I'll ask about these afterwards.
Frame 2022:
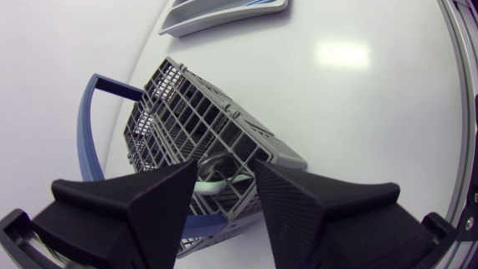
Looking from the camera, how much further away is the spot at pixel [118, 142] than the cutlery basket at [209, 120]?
0.377 metres
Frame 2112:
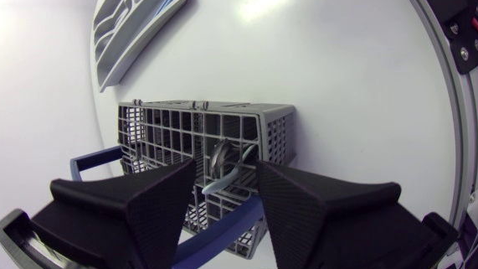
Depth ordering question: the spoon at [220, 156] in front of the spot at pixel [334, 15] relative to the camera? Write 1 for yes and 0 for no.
1
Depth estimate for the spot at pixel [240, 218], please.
0.114 metres
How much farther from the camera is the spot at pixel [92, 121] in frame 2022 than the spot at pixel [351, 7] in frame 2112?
0.368 metres
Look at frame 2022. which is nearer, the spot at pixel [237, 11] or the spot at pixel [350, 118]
The spot at pixel [350, 118]
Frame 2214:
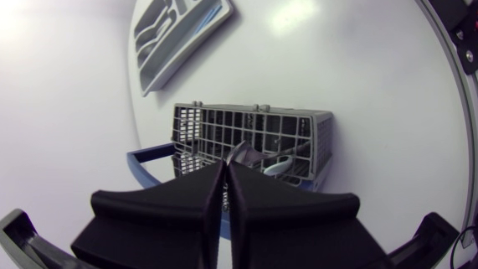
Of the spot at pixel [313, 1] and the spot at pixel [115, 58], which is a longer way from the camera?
The spot at pixel [115, 58]
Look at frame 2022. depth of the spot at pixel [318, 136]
0.225 metres
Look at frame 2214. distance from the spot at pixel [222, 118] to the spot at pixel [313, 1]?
0.239 metres
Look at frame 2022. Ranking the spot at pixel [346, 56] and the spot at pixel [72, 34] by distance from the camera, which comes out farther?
The spot at pixel [72, 34]
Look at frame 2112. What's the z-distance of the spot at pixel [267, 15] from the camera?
0.219 metres
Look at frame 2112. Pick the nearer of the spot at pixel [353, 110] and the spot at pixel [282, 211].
The spot at pixel [282, 211]
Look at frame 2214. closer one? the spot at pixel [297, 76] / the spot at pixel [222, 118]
The spot at pixel [222, 118]
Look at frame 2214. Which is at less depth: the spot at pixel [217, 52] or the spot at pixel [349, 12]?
The spot at pixel [349, 12]
